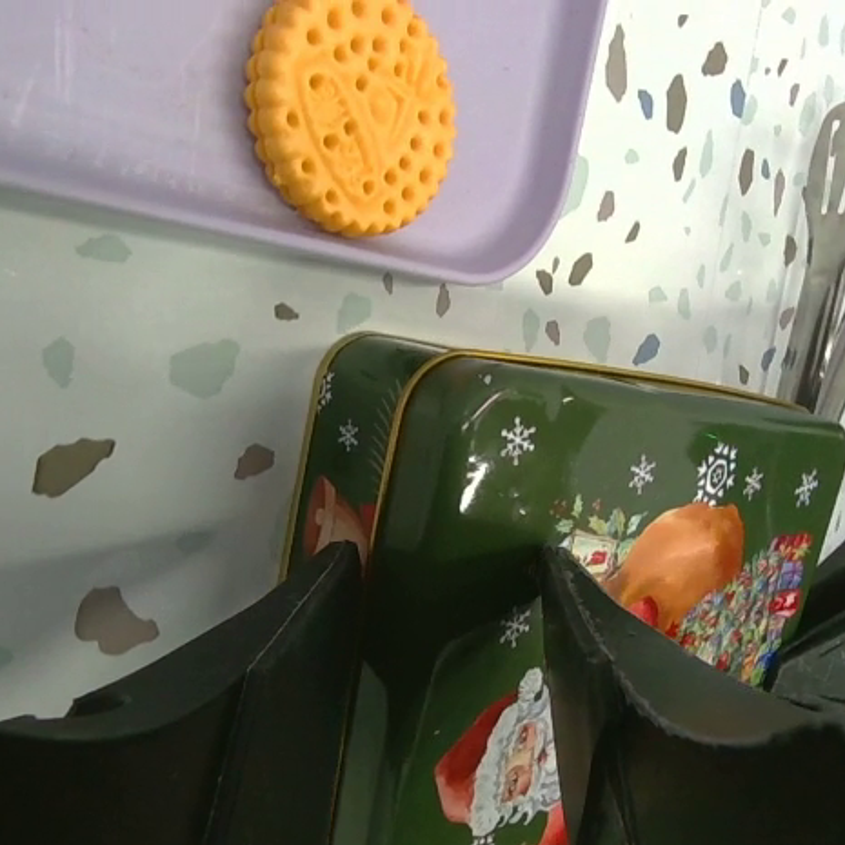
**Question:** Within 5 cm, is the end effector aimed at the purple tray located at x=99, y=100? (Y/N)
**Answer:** N

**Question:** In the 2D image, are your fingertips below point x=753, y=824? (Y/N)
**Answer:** N

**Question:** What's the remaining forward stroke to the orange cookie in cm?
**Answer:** 6.0 cm

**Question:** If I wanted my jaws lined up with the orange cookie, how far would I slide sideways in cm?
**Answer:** left by 1.8 cm

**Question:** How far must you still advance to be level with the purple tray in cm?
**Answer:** 3.7 cm

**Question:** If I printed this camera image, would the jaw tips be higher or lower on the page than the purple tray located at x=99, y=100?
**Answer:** lower

